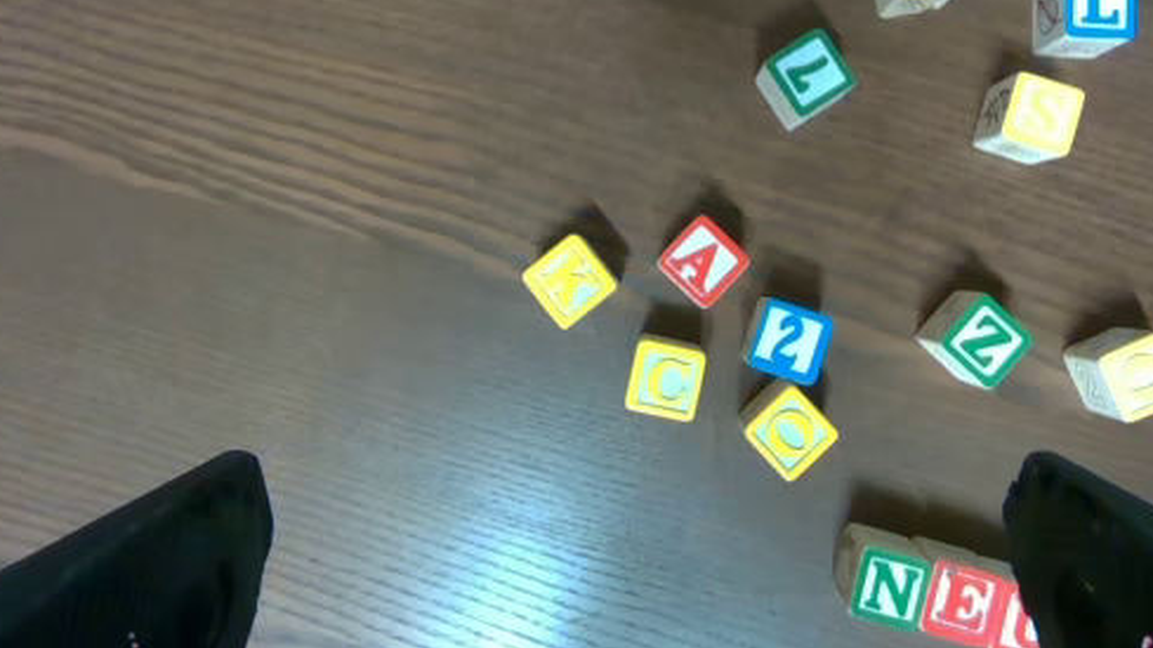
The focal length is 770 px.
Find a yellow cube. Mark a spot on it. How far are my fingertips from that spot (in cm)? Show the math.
Where the fingertips would meet: pixel (622, 497), depth ≈ 9.5 cm
Yellow cube: pixel (569, 281), depth ≈ 32.7 cm
Ahead = object depth − fingertip depth = 32.7 − 9.5 = 23.2 cm
Right of the fingertips ≈ -2.5 cm
Down from the fingertips ≈ -1.0 cm
Distance = √(ahead² + right² + down²) = √(23.2² + (-2.5)² + (-1.0)²) = 23.4 cm
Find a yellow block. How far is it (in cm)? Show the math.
Location: (668, 364)
Opposite edges: (659, 416), (674, 342)
Size in pixels = √((674 − 659)² + (416 − 342)²) = 76 px
True size ≈ 3.2 cm
Depth = focal length × true size / size in pixels = 770 × 3.2 / 76 = 32.4 cm
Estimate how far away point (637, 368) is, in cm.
32.4
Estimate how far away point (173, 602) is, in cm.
7.8
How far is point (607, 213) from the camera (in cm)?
35.8
